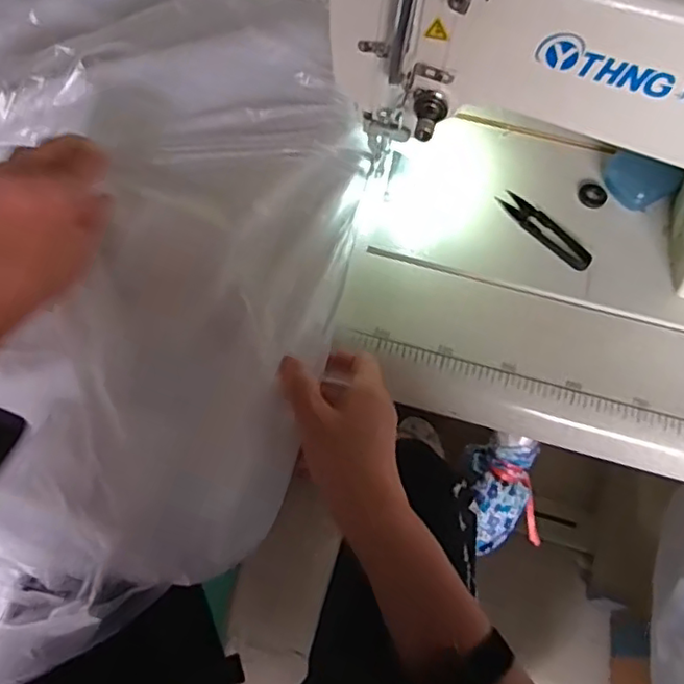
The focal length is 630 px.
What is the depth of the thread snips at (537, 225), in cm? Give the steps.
Endpoints: (495, 196), (586, 269)
Physical size ≈ 10.3 cm
Size in pixels = sqrt((586 - 495)^2 + (269 - 196)^2) = 117 px
Distance = focal length * physical size / size in pixels = 630 * 10.3 / 117 = 55.5 cm
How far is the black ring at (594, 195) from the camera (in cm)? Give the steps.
Endpoints: (577, 195), (607, 195)
Physical size ≈ 2.8 cm
Size in pixels = 607 - 577 = 30 px
Distance = focal length * physical size / size in pixels = 630 * 2.8 / 30 = 58.8 cm
